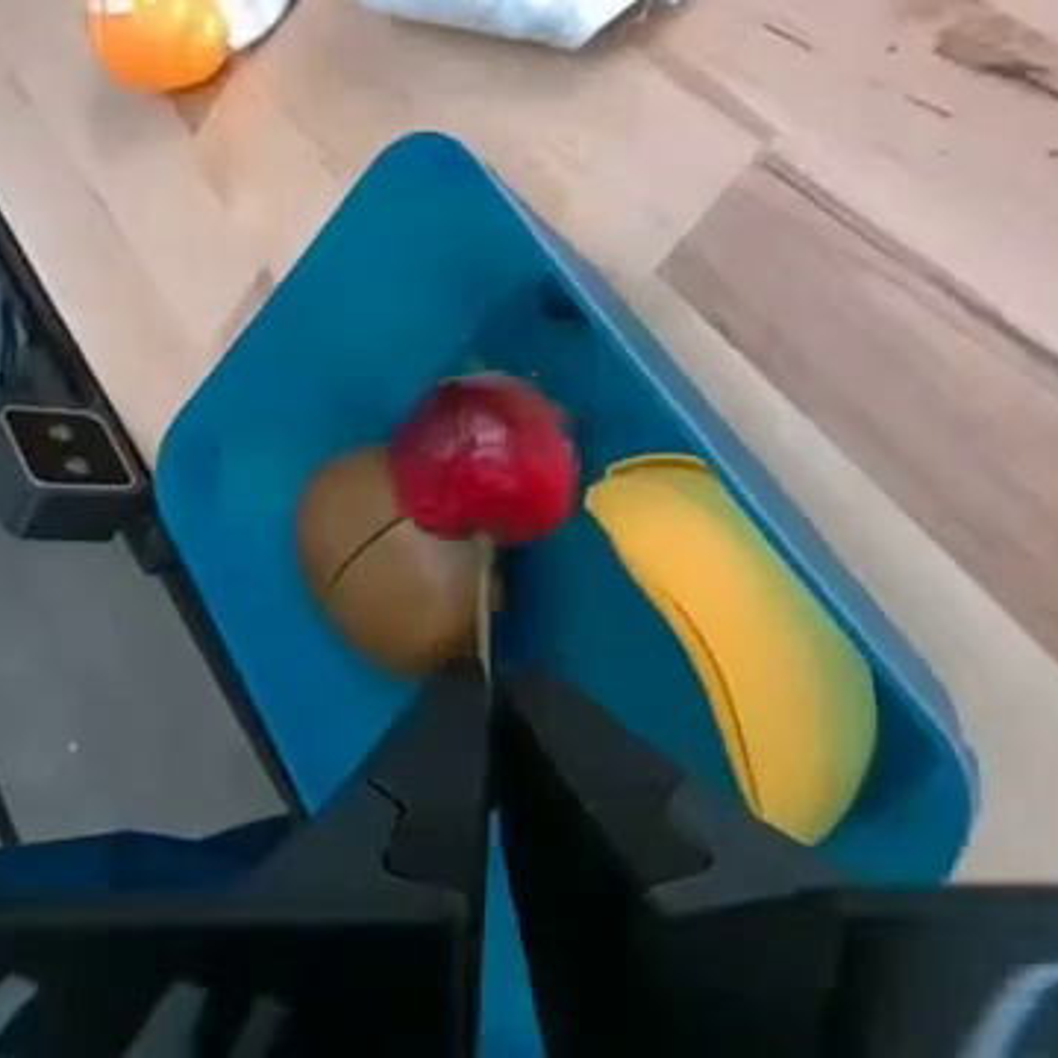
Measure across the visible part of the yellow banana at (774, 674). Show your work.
Real size ~ 8.6 cm
Endpoints: (655, 455), (846, 806)
Apparent size = sqrt((846 - 655)**2 + (806 - 455)**2) = 400 px
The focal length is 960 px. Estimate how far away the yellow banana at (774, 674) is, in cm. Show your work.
Distance = focal length * real size / apparent size = 960 * 8.6 / 400 = 20.6 cm
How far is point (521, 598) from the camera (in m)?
0.268
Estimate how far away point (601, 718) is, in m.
0.087
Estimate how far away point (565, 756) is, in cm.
7.8
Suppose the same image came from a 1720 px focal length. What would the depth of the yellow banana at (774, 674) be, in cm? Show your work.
Distance = focal length * real size / apparent size = 1720 * 8.6 / 400 = 37.0 cm
